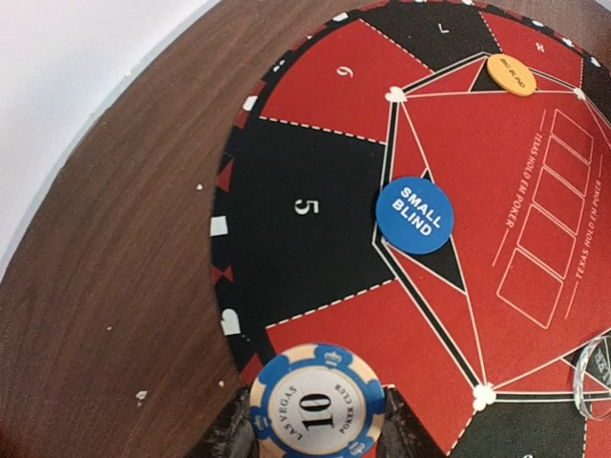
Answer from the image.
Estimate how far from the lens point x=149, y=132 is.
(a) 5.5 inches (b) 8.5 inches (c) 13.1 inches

(b) 8.5 inches

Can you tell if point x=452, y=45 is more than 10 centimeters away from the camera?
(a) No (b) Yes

(b) Yes

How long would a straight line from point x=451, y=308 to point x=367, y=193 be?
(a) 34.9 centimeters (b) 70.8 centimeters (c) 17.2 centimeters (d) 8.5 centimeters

(d) 8.5 centimeters

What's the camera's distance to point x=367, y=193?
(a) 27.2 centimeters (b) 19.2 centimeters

(b) 19.2 centimeters

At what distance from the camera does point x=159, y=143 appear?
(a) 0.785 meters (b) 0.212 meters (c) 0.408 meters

(b) 0.212 meters

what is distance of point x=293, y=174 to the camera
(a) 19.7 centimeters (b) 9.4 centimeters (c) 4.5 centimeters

(a) 19.7 centimeters

